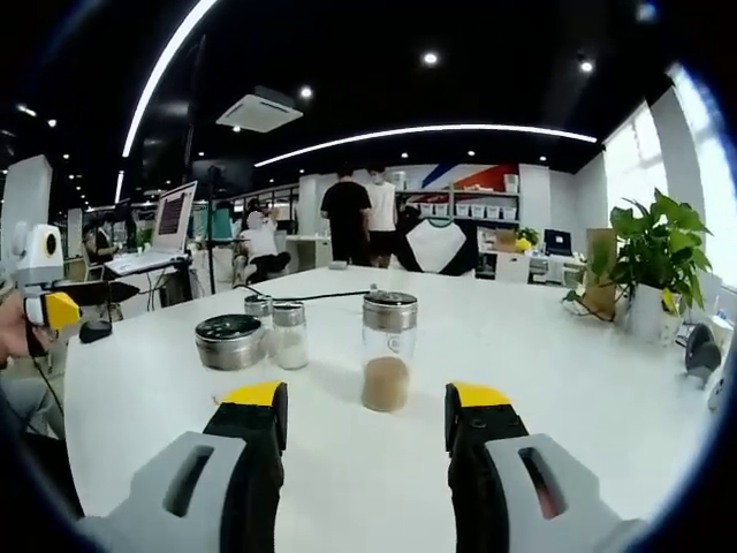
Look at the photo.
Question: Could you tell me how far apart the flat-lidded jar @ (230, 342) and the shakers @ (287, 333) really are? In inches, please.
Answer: Just about 6.4 inches.

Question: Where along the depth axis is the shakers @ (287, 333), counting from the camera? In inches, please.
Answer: It's about 11.4 inches away.

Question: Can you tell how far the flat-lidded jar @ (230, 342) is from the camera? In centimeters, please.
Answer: It's about 13.1 centimeters away.

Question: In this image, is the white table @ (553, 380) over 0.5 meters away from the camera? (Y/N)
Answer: N

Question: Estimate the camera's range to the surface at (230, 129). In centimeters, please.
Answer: It's about 289.4 centimeters away.

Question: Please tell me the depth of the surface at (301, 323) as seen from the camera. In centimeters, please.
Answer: Roughly 29.8 centimeters from the viewpoint.

